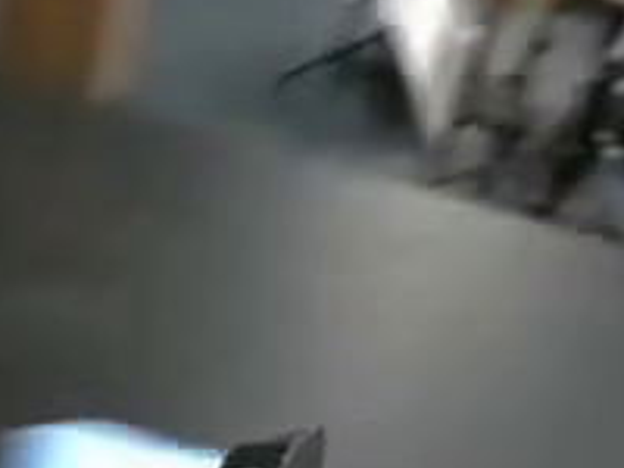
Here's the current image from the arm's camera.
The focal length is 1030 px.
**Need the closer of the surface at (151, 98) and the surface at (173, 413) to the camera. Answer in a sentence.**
From the camera's viewpoint, the closer of the surface at (151, 98) and the surface at (173, 413) is the surface at (173, 413).

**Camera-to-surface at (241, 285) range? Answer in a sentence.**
The camera depth at the surface at (241, 285) is 0.457 m.

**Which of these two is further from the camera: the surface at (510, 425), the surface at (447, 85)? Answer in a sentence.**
Between the surface at (510, 425) and the surface at (447, 85), the object deeper in the scene is the surface at (447, 85).

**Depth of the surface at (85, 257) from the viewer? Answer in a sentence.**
The depth of the surface at (85, 257) is 0.444 m.

